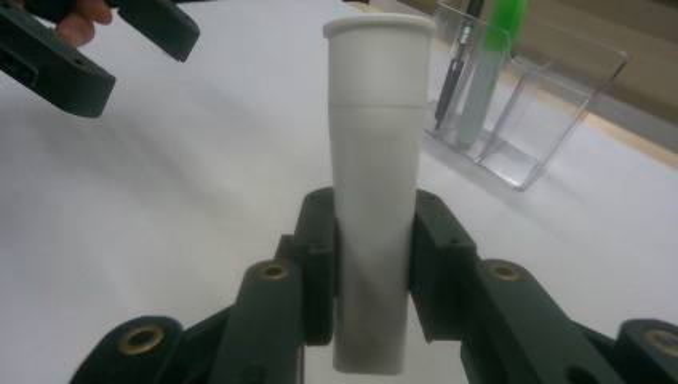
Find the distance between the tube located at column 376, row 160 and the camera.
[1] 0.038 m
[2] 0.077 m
2

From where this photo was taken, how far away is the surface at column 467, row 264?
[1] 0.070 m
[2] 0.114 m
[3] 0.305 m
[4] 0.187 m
1

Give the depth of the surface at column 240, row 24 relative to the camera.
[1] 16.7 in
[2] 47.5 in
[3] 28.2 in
1

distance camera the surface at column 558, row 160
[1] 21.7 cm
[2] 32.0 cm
2

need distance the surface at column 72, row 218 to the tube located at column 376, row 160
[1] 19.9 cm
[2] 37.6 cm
1

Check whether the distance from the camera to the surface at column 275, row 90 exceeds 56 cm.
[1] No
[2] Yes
1

